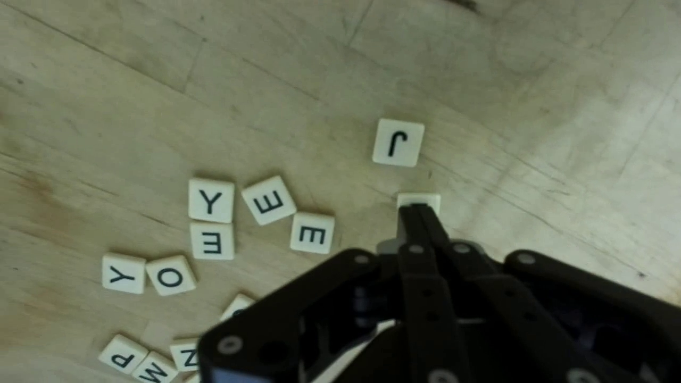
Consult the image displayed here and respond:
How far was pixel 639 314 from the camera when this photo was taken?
95 mm

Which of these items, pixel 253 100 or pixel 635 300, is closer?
pixel 635 300

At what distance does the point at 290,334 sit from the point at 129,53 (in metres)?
0.125

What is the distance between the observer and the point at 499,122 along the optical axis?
16.3cm

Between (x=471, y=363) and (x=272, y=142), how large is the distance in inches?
4.54

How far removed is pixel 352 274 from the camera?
0.112 m

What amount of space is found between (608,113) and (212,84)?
162 millimetres

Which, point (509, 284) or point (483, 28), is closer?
point (509, 284)

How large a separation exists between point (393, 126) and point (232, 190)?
7.4cm

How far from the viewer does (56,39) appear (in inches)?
5.78

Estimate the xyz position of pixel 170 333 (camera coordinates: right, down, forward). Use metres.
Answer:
(-0.090, 0.074, 0.204)

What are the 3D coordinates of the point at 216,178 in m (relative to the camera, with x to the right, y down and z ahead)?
(-0.055, -0.006, 0.170)

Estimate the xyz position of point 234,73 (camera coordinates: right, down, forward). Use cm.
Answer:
(-4.3, -4.7, 15.3)

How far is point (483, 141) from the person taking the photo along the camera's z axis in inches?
6.54

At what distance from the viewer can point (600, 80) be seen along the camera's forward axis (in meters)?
0.157

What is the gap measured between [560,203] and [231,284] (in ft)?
0.525

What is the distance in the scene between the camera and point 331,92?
157mm

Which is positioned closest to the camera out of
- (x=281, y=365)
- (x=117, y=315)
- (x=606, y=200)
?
(x=281, y=365)

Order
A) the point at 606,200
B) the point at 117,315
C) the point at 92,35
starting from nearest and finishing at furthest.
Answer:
the point at 92,35, the point at 606,200, the point at 117,315

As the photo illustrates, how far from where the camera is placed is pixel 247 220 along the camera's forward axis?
0.179 metres

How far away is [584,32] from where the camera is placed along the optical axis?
15.0 centimetres

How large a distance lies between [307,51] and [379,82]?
0.100ft

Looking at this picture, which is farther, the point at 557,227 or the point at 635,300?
the point at 557,227
